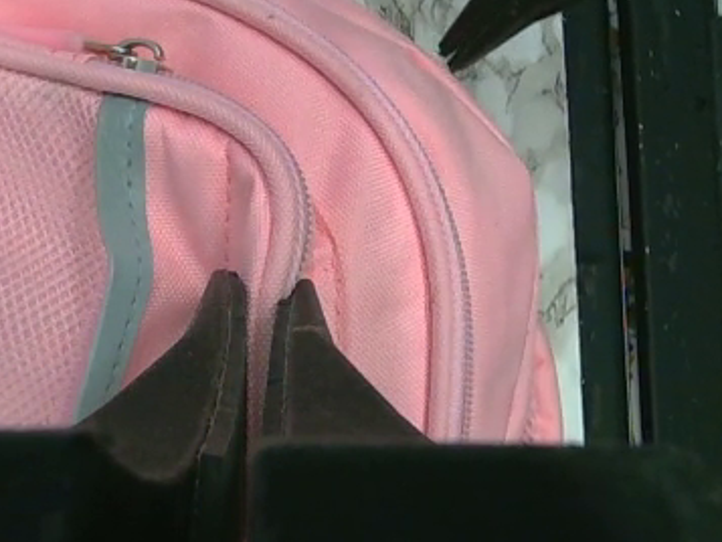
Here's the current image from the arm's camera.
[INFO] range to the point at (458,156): 16.2 centimetres
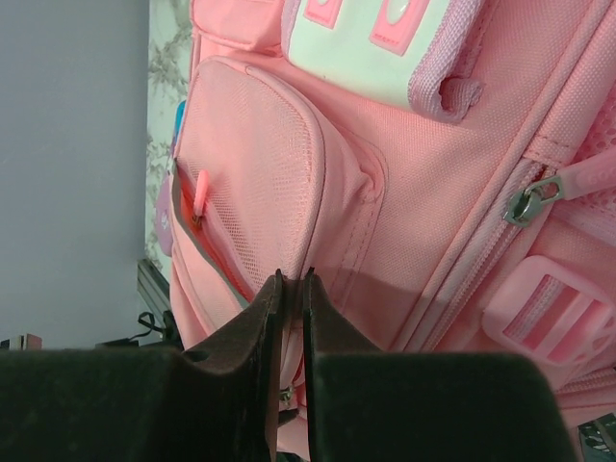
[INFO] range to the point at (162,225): 52.1 centimetres
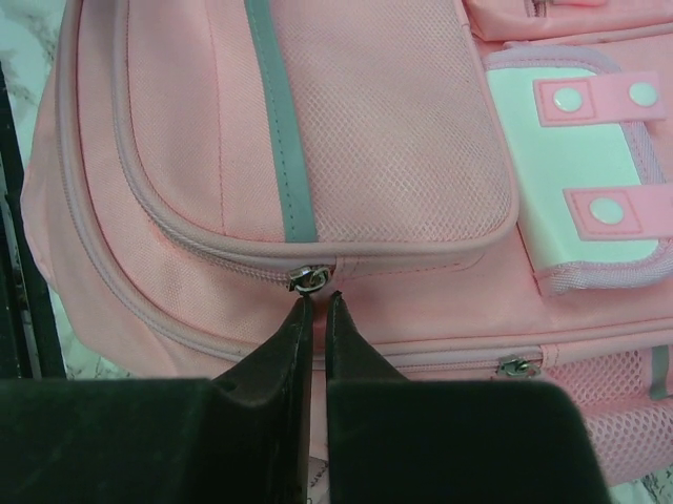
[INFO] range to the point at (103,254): 14.4 centimetres
